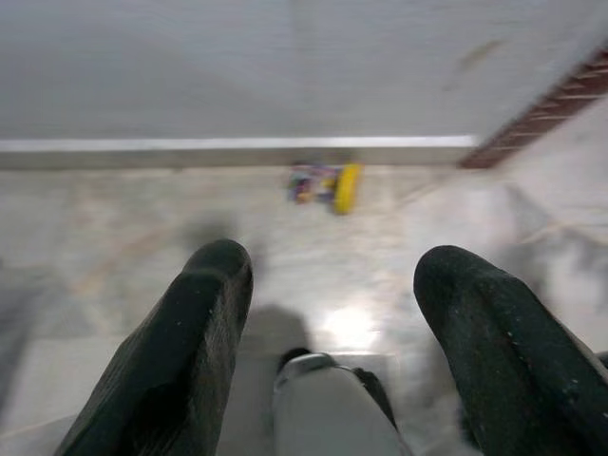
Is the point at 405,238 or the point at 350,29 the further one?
the point at 405,238

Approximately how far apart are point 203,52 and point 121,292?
44.5cm

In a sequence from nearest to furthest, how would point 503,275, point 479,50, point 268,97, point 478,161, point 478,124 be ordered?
point 503,275 → point 479,50 → point 268,97 → point 478,124 → point 478,161

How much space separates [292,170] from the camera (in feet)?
2.209

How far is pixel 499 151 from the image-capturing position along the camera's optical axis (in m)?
0.605

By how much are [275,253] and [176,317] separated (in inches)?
23.68

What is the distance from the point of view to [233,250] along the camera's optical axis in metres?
0.096

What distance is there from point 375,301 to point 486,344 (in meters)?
0.600

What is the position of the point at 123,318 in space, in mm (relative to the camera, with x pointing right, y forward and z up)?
(-308, 644, -148)

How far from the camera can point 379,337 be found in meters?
0.648

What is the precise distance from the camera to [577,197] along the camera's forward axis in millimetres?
702

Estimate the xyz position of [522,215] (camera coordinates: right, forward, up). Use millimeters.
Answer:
(382, 689, 26)

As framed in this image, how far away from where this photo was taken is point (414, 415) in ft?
2.066

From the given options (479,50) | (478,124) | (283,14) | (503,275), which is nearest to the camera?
(503,275)

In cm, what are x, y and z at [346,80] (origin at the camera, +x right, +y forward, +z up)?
(4.2, 43.1, 16.7)

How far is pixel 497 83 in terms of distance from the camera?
1.446 feet

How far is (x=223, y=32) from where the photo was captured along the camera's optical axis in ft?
1.158

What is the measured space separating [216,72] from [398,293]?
44.6 cm

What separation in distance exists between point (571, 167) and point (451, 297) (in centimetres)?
78.8

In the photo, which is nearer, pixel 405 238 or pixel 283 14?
pixel 283 14

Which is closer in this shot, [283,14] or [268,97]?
[283,14]

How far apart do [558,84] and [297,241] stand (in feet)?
1.385

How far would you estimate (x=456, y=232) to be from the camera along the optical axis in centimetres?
67.6
